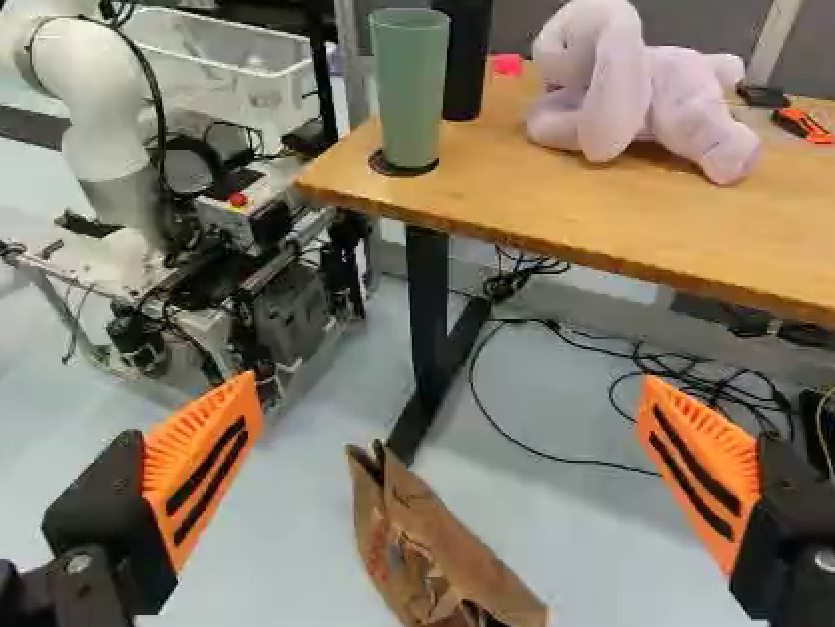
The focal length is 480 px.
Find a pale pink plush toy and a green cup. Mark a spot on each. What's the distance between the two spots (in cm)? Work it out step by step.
Pale pink plush toy: pixel (643, 91), depth ≈ 56.0 cm
Green cup: pixel (407, 79), depth ≈ 52.8 cm
Offset across the image ≈ 27.4 cm
Depth offset = 56.0 - 52.8 = 3.2 cm
Total distance = √(offset across the image² + depth offset²) = √(27.4² + 3.2²) = 27.6 cm
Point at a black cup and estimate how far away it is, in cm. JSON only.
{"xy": [465, 51], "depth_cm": 64.8}
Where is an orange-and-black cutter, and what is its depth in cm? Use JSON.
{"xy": [805, 129], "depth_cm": 69.8}
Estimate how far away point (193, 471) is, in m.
0.133
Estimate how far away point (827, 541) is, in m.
0.112
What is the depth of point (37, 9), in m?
0.627
